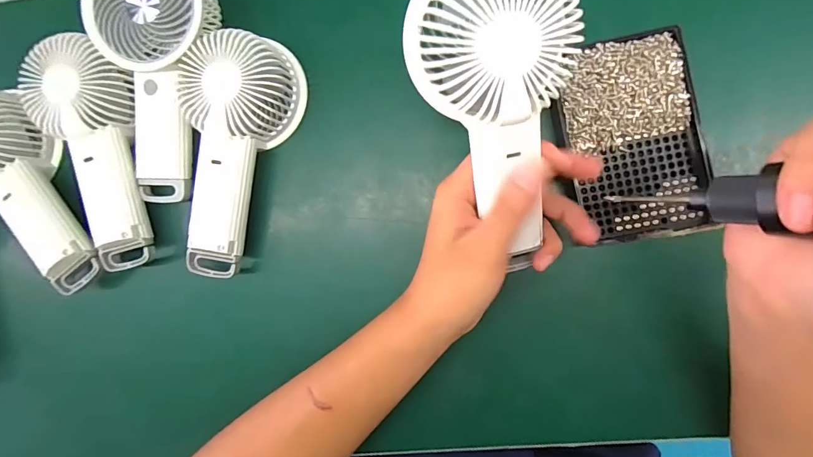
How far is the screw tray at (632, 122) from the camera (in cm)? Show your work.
Edges: (608, 40), (649, 236)
Physical size ≈ 13.8 cm
Size in the image = √((649 − 608)² + (236 − 40)²) = 200 px
Focal length ≈ 400 px
Depth = focal length × physical size ÷ size in the image = 400 × 13.8 ÷ 200 = 27.6 cm
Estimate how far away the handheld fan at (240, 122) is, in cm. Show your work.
Edges: (229, 28), (229, 278)
Physical size ≈ 18.9 cm
Size in the image = 278 − 28 = 250 px
Depth = focal length × physical size ÷ size in the image = 400 × 18.9 ÷ 250 = 30.2 cm
